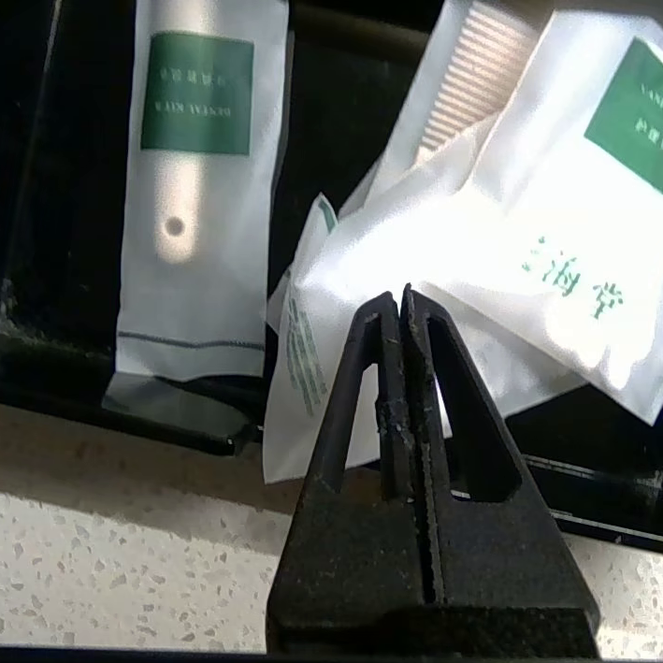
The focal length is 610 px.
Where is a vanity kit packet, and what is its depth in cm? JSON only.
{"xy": [591, 205], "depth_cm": 14.3}
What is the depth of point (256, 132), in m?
0.15
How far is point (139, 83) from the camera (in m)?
0.15
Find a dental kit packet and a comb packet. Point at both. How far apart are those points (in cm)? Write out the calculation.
Dental kit packet: at (194, 187), depth ≈ 15.4 cm
Comb packet: at (475, 75), depth ≈ 14.8 cm
Difference across the image ≈ 7.5 cm
Depth difference = 15.4 - 14.8 = 0.6 cm
Straight-line distance = √(difference across the image² + depth difference²) = √(7.5² + 0.6²) = 7.5 cm
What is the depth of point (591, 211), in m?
0.14
